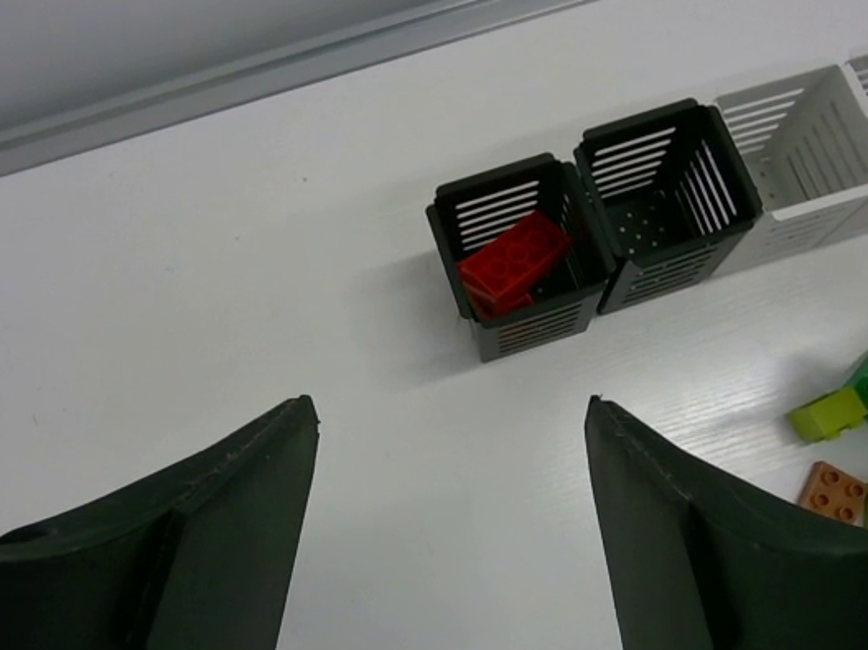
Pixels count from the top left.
(1) Claim one: the red lego seen at (527, 250) sits left of the yellow-green brick seen at (835, 413). Claim two: the red lego seen at (527, 250) sits right of the yellow-green brick seen at (835, 413). Which claim is false, the second claim or the first claim?
Solution: The second claim.
(2) If a tool sweeps the yellow-green brick seen at (835, 413) rightward in the camera image, does the yellow-green brick seen at (835, 413) get closer to the red lego seen at (527, 250)?
Solution: No.
(3) With y measured upward from the image's bottom edge, is the y of the red lego seen at (527, 250) less than the y of the yellow-green brick seen at (835, 413)?
Solution: No.
(4) If the screen darkens row by row starting at the bottom, which of the yellow-green brick seen at (835, 413) or the red lego seen at (527, 250) goes dark first?
Solution: The yellow-green brick.
